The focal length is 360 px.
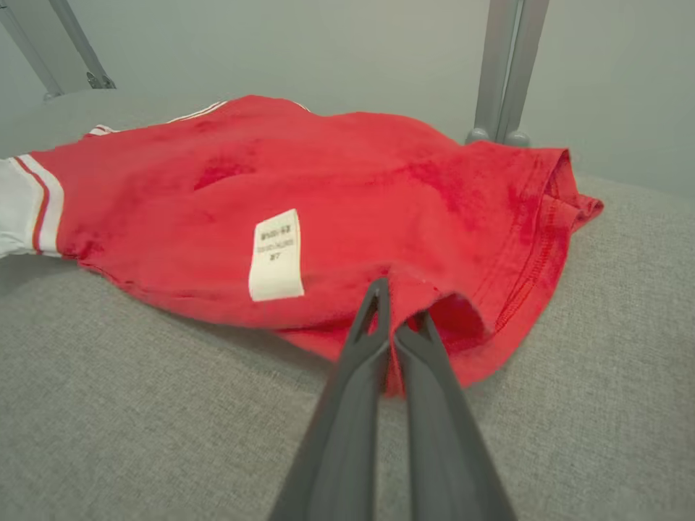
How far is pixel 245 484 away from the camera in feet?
0.485

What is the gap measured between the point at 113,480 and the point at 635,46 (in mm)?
600

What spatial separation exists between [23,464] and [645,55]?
0.638 metres

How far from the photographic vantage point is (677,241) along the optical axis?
0.684 feet

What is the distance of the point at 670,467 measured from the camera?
5.07 inches

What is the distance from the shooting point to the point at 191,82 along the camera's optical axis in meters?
0.771

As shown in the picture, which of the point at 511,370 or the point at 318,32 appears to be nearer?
the point at 511,370

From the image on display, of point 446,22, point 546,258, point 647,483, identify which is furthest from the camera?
point 446,22

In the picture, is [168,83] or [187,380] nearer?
[187,380]

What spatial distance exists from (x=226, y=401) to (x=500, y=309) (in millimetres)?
135

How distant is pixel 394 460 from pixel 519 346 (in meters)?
0.081

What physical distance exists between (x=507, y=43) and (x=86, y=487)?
0.578 meters

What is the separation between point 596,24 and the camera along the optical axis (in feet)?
1.250

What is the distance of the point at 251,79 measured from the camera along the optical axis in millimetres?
691

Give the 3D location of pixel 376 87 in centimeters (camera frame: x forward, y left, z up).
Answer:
(58.0, -4.8, 28.6)

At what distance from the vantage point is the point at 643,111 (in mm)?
419

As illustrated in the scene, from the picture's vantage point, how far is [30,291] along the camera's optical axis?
0.766 ft

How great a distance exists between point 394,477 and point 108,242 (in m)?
0.222

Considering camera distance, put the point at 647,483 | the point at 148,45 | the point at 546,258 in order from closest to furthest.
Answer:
the point at 647,483
the point at 546,258
the point at 148,45

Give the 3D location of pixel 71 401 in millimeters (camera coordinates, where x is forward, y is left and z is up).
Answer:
(182, 135, -70)

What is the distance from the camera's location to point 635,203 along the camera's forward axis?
238 millimetres

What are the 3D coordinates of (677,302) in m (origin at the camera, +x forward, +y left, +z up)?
(0.176, -0.182, -0.024)

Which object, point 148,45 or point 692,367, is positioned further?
point 148,45
